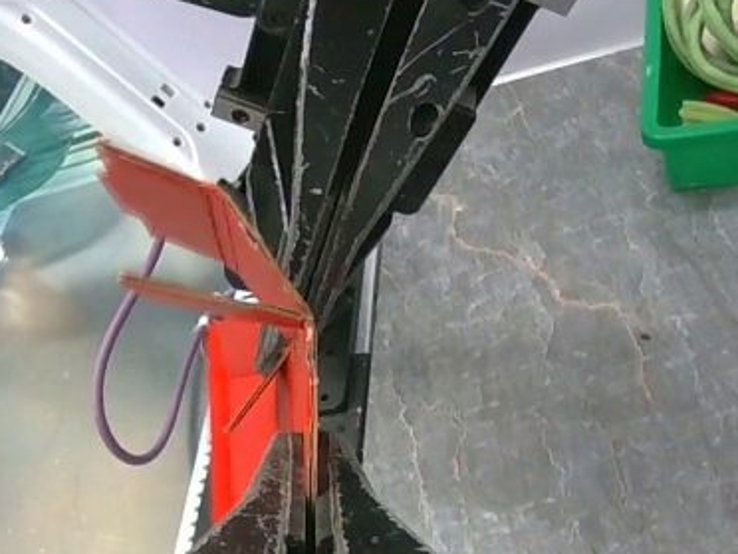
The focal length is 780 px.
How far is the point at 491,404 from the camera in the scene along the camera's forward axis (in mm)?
503

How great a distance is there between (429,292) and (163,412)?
0.23m

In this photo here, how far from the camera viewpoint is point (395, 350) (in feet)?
1.84

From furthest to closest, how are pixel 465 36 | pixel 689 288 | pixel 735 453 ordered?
1. pixel 689 288
2. pixel 735 453
3. pixel 465 36

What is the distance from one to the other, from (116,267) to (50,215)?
16.7 centimetres

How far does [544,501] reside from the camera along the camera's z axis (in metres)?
0.45

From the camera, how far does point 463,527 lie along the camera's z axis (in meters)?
0.45

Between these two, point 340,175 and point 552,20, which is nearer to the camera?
point 340,175

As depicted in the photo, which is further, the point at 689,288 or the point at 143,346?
the point at 143,346

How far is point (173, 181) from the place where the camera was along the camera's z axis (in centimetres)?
13.9

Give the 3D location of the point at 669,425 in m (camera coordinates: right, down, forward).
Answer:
(0.174, 0.087, 0.452)

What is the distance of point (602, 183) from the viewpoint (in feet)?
1.96

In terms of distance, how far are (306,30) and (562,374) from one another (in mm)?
351

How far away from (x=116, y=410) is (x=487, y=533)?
328 mm

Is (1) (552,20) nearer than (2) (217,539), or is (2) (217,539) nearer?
(2) (217,539)

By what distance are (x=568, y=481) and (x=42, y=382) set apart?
46.7 centimetres

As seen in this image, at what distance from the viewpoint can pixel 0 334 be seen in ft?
2.44

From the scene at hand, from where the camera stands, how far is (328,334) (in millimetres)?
576

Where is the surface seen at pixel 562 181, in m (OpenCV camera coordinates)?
(0.148, -0.072, 0.615)

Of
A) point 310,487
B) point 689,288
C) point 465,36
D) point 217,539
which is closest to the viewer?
point 217,539

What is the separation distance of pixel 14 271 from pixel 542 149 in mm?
550

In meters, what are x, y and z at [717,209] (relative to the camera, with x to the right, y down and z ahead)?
(0.235, -0.044, 0.545)

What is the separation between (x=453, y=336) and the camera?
1.807ft
